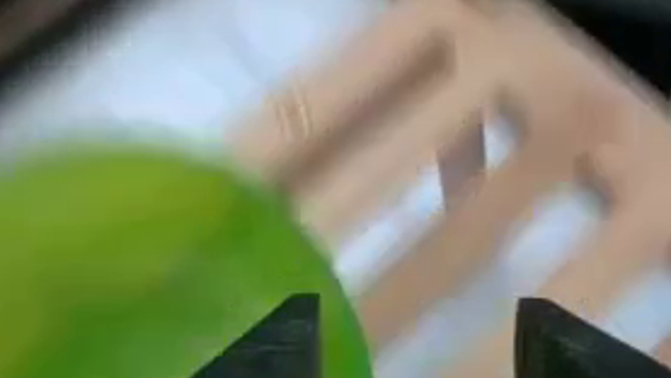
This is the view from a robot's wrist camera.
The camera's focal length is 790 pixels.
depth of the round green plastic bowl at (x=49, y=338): 14.9 cm.
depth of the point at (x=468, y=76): 21.2 cm.
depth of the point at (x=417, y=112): 21.0 cm.
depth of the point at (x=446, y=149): 20.5 cm.
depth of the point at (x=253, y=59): 44.0 cm.
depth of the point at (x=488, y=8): 22.1 cm.
